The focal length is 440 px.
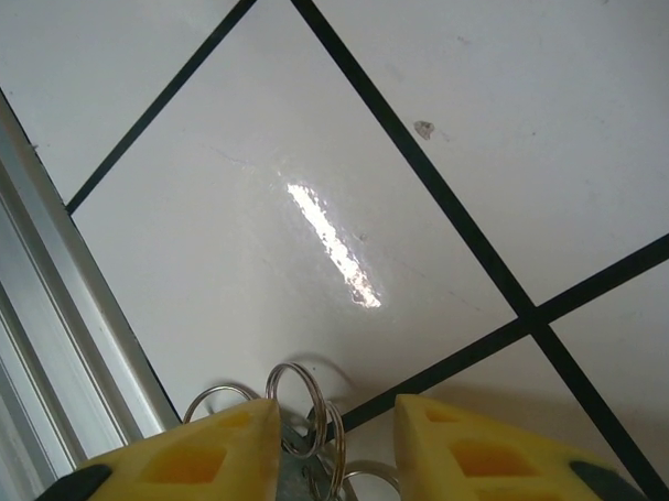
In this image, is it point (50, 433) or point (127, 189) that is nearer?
point (127, 189)

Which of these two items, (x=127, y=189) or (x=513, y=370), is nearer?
(x=513, y=370)

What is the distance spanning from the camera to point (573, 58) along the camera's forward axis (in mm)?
82

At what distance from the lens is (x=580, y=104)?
0.270 ft

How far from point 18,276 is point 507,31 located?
0.17m

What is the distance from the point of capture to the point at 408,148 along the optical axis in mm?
96

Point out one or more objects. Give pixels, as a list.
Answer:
- keyring (319, 433)

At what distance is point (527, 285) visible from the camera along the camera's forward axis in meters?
0.09

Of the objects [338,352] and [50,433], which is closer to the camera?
[338,352]

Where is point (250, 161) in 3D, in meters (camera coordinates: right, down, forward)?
(-0.021, -0.023, 0.111)

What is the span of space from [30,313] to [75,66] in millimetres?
85

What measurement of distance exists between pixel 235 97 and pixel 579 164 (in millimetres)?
81

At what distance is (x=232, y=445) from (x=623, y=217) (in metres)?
0.08

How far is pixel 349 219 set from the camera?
102 mm

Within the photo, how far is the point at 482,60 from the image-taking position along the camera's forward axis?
8.9 centimetres

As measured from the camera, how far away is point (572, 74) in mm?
83

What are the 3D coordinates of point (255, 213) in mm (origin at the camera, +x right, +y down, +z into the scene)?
(-20, -10, 112)

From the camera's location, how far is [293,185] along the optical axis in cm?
10.7
